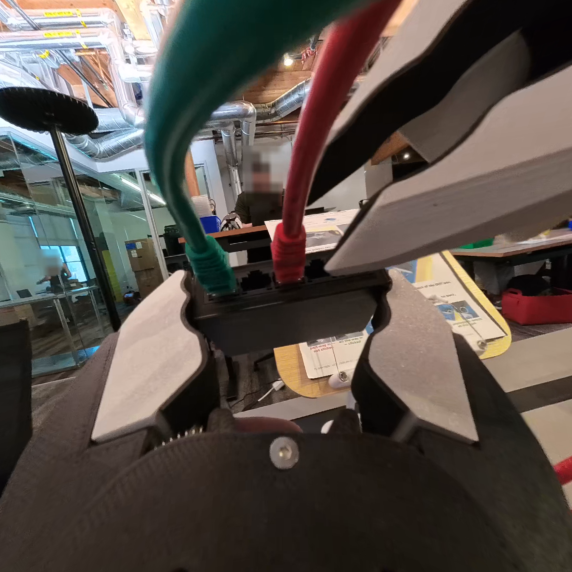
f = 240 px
Q1. What's the z-distance of pixel (52, 217) from the camera in cm? Round it.
A1. 440 cm, roughly.

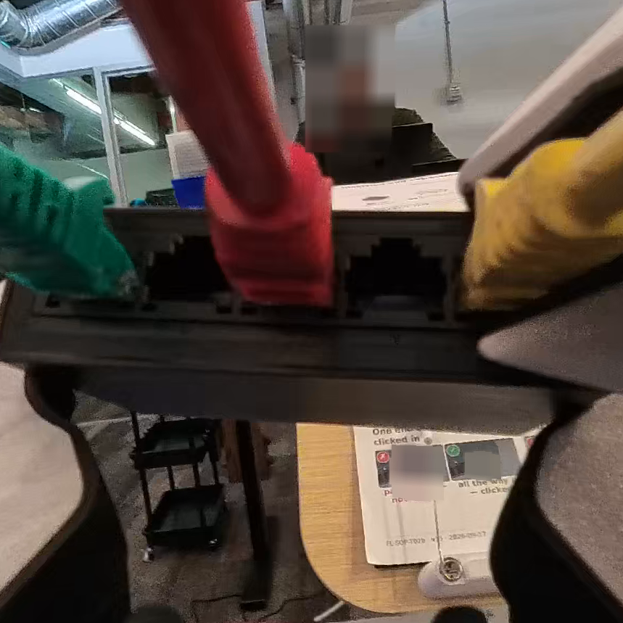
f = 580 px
Q2. What's the z-distance of the yellow plug located at (542, 229) from the camera in cm? Round it.
A2. 5 cm, roughly.

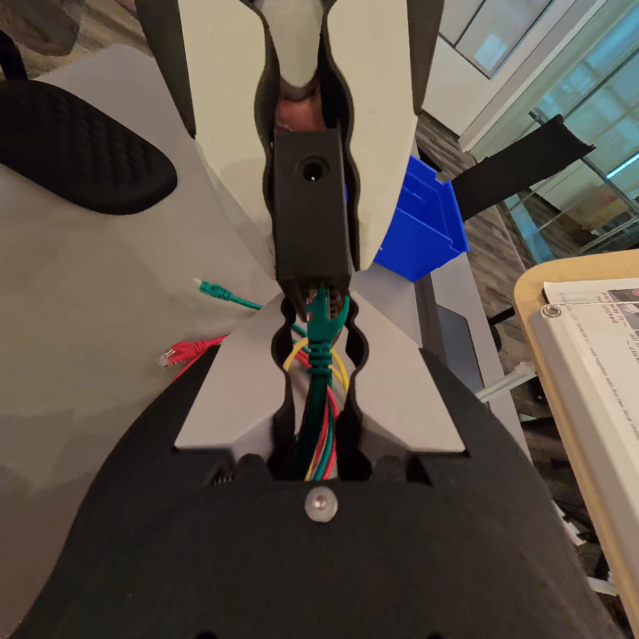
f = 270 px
Q3. What's the z-distance of the black chair located at (69, 148) from the camera in cm? Round it.
A3. 27 cm, roughly.

